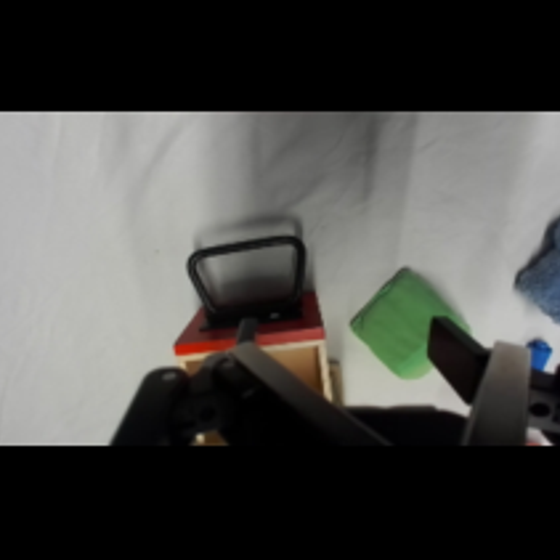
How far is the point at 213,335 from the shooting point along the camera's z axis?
25.8 centimetres

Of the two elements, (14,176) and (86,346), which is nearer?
(14,176)

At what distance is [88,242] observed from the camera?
310mm

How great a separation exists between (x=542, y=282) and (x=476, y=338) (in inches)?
3.35

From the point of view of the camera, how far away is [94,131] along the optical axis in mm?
276

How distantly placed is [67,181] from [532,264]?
44.5cm

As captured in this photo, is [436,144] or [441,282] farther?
[441,282]

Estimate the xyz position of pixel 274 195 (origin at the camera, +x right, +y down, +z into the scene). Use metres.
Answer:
(-0.005, -0.078, 0.293)

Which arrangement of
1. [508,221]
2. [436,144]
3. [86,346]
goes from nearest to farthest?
[436,144] → [508,221] → [86,346]

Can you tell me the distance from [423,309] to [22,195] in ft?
1.26

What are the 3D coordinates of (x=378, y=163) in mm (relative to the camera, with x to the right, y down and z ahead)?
(86, -103, 283)

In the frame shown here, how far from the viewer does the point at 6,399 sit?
1.244 feet

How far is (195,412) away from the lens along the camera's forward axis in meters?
0.10

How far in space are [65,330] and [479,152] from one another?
442 mm

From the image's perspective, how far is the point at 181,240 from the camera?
0.31 metres

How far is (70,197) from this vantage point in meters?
0.29

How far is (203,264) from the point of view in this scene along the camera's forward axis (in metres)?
0.32

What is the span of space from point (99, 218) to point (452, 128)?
325 mm

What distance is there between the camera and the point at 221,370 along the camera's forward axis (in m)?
0.10

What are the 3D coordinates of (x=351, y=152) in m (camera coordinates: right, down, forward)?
(0.062, -0.111, 0.281)

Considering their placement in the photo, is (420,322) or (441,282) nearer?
(420,322)

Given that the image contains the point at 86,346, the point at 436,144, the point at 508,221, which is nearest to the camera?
the point at 436,144

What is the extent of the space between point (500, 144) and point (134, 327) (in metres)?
0.39
